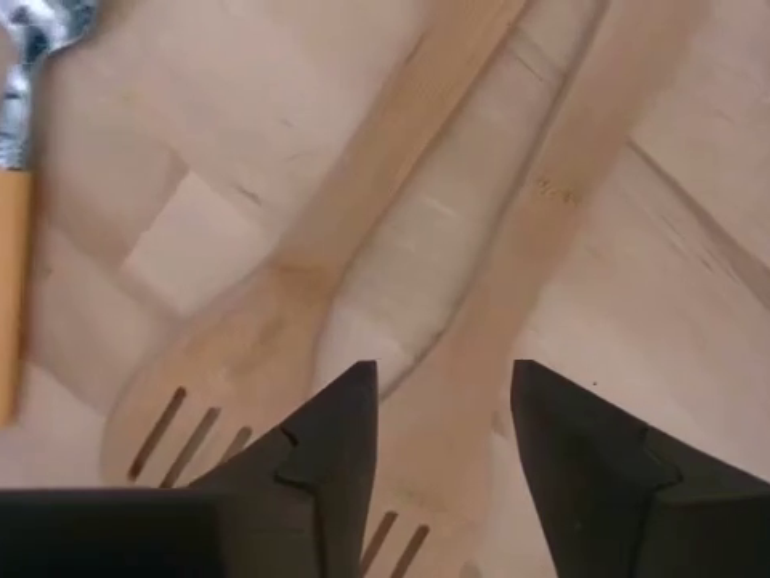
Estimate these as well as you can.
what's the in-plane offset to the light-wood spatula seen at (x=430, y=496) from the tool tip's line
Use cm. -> 0.1 centimeters to the left, 7.1 centimeters down
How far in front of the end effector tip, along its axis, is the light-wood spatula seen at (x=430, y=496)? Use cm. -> 4.4 centimeters
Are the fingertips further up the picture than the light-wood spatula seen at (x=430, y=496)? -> yes
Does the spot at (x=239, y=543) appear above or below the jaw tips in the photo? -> below
